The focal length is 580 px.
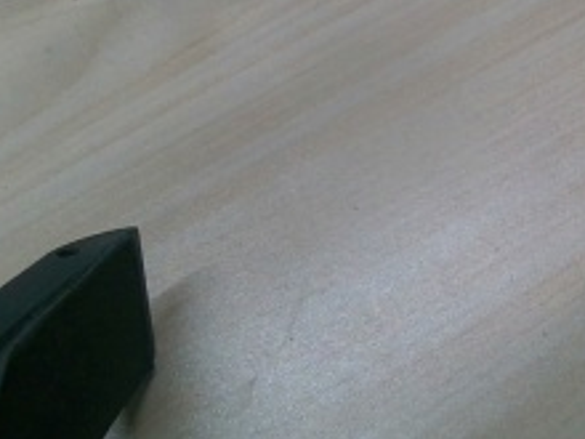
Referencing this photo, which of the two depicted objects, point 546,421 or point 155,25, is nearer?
point 546,421

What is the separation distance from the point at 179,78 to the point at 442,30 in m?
0.06

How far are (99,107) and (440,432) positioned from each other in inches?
3.75

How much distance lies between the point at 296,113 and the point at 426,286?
0.152 ft

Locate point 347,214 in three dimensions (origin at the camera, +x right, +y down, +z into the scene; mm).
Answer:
(11, -1, 112)

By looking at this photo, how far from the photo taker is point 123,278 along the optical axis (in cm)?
8.2

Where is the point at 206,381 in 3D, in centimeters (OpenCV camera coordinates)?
(-1.4, 2.8, 10.2)

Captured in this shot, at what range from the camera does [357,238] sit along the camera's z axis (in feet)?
0.36

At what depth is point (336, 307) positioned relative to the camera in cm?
10.4

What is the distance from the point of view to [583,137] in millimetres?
113

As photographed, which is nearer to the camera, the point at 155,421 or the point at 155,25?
the point at 155,421

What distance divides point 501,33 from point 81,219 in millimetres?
98

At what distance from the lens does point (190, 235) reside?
11.4 cm

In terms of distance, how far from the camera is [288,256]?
0.360 ft

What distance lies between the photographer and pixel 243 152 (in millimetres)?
121

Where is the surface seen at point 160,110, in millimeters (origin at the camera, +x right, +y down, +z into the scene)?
(-27, -23, 127)

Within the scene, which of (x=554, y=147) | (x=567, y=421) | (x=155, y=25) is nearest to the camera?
(x=567, y=421)

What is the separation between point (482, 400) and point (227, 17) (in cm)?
10.0

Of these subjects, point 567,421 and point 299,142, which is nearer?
point 567,421

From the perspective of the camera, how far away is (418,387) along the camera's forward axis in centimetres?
9.6

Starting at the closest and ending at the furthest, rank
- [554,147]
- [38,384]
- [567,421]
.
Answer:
[38,384]
[567,421]
[554,147]

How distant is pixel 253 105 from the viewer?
12.5 centimetres
